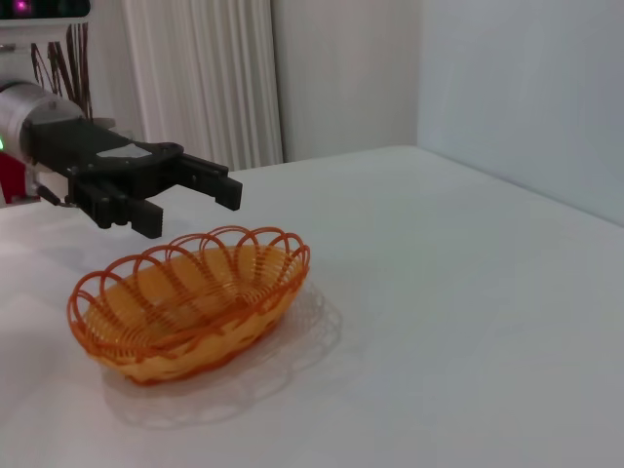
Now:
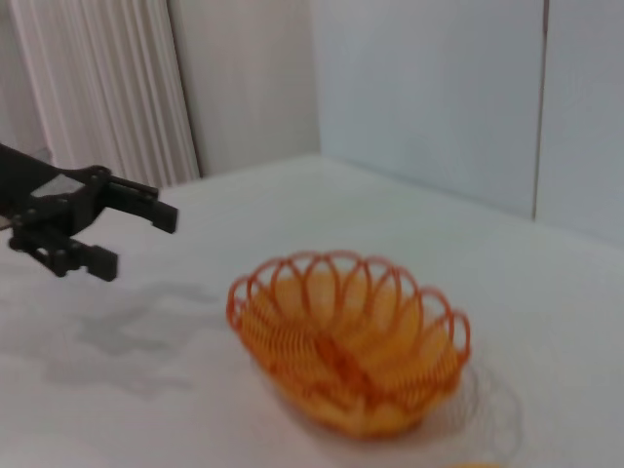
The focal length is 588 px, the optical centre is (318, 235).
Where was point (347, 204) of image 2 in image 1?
[439, 197]
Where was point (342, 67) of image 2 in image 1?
[447, 54]
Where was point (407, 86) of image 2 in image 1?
[517, 78]
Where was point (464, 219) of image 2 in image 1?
[568, 225]
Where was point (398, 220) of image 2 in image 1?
[494, 219]
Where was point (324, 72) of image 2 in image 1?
[426, 58]
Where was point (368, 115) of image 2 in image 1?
[469, 106]
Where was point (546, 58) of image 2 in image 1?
out of view
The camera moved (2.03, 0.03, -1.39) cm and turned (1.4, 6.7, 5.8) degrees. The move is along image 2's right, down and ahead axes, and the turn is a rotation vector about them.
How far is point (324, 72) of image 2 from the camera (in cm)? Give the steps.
Match in image 1: (426, 58)
Lens distortion: small
With the camera's turn undone = (426, 58) rotated by (-1.4, -6.7, -5.8) degrees = (338, 69)
Disparity in x = 338 - 324 = 14 px
Pixels from centre = 338 - 318 = 20 px
Depth = (focal length × move right - pixels from centre × move ahead) / disparity = (588 × 2.03 - 20 × (-1.39)) / 14 = (1193.64 - (-27.8)) / 14 = 1221.44 / 14 = 87.2 cm
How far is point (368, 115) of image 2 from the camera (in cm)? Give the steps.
Match in image 1: (469, 106)
Lens distortion: small
With the camera's turn undone = (469, 106) rotated by (-1.4, -6.7, -5.8) degrees = (384, 113)
Disparity in x = 384 - 368 = 16 px
Pixels from centre = 384 - 318 = 66 px
Depth = (focal length × move right - pixels from centre × move ahead) / disparity = (588 × 2.03 - 66 × (-1.39)) / 16 = (1193.64 - (-91.74)) / 16 = 1285.38 / 16 = 80.3 cm
